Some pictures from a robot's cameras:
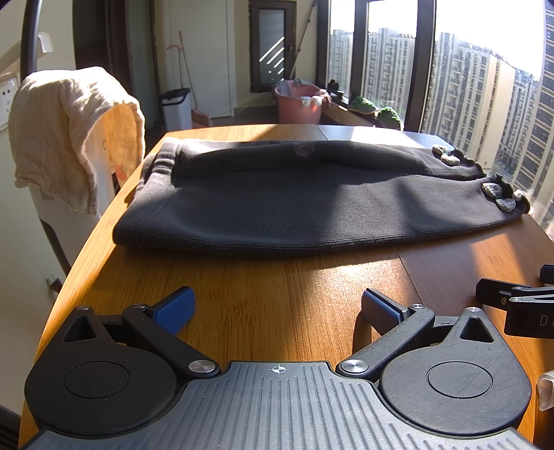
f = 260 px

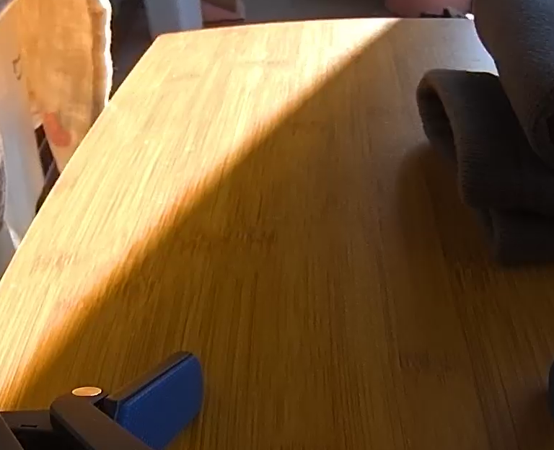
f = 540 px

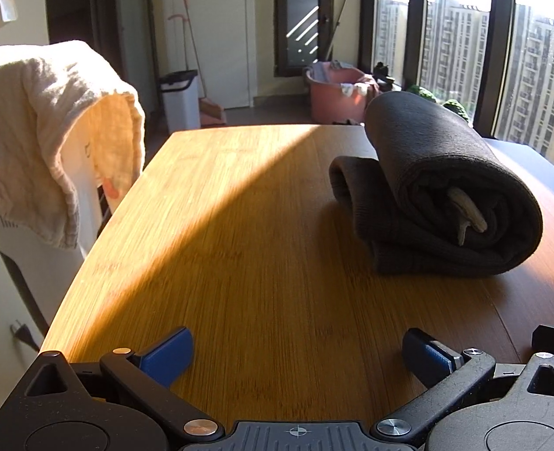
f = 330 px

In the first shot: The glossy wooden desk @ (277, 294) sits 152 mm from the camera.
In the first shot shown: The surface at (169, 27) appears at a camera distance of 1657 mm.
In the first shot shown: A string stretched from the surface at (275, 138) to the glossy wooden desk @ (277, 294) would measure 263 mm.
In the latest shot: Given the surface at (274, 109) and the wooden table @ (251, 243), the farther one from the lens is the surface at (274, 109).
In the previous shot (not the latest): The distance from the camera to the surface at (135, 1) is 2149 mm.
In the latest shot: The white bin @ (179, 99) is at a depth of 1756 mm.
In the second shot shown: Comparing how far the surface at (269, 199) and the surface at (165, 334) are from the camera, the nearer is the surface at (165, 334).
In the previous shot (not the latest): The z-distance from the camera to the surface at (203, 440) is 138 mm.
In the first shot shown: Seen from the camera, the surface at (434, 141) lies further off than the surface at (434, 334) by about 331 mm.
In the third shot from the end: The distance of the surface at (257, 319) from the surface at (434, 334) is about 93 mm.
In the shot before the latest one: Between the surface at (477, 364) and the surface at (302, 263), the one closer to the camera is the surface at (477, 364).
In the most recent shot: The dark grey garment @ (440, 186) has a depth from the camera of 153 mm.
